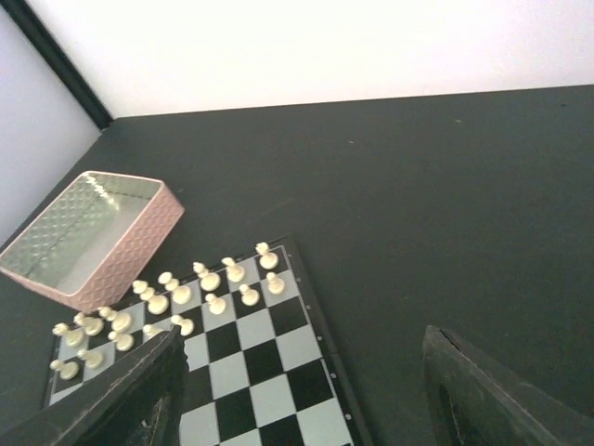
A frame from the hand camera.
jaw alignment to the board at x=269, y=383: 2 cm to the left, then 17 cm down
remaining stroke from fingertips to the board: 14 cm
